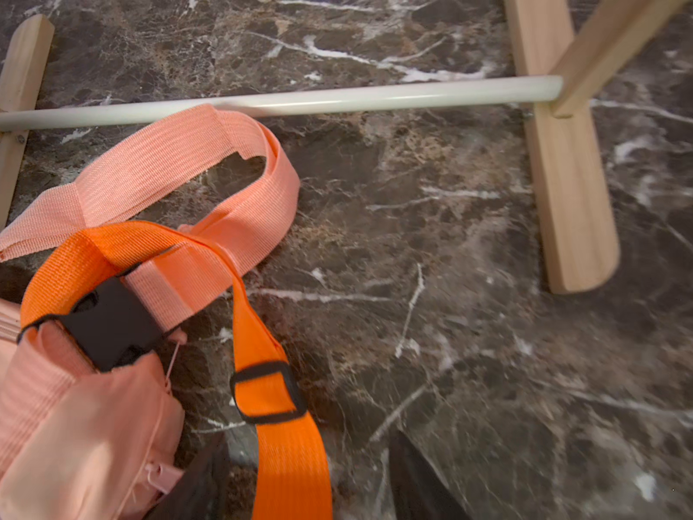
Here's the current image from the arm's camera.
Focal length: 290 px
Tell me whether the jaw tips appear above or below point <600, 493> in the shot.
Above.
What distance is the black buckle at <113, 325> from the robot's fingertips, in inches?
5.0 in.
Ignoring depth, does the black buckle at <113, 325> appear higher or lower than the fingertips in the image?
Higher.
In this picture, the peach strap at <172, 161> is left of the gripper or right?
Left.
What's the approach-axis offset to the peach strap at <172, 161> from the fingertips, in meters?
0.147 m.
